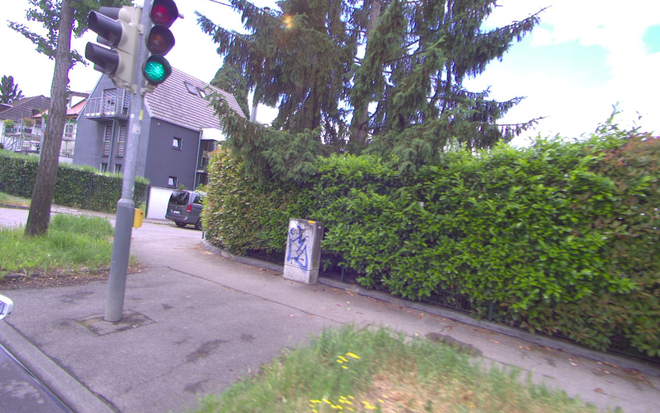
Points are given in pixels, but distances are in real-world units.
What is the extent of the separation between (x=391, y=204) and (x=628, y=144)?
3180mm

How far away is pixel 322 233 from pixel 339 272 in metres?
1.05

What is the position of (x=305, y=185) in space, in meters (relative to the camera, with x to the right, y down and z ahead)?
(-0.53, -0.58, 6.76)

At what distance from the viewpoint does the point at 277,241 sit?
6954mm

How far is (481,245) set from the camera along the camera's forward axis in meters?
4.93

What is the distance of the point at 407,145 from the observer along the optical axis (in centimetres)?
561

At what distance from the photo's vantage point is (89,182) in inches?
646

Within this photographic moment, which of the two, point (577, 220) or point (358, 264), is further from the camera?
point (358, 264)

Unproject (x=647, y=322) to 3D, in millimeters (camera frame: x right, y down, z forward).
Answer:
(3659, 1189, 3928)

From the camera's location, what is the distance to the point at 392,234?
18.4 ft

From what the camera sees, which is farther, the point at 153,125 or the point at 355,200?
the point at 153,125

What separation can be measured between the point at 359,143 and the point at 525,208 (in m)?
3.82

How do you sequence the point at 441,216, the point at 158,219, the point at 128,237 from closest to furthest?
the point at 128,237
the point at 441,216
the point at 158,219

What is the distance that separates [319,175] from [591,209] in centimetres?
429

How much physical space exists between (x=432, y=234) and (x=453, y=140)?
4.86ft

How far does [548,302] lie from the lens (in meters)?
4.43

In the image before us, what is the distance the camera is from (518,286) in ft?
15.2

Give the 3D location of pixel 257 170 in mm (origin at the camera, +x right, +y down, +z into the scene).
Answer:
(-1468, -857, 6701)

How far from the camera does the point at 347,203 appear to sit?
618 cm

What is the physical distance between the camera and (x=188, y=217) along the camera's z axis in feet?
54.7

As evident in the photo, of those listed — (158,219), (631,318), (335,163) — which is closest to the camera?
(631,318)

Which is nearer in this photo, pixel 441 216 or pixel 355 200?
pixel 441 216

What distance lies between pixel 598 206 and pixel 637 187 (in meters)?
0.43
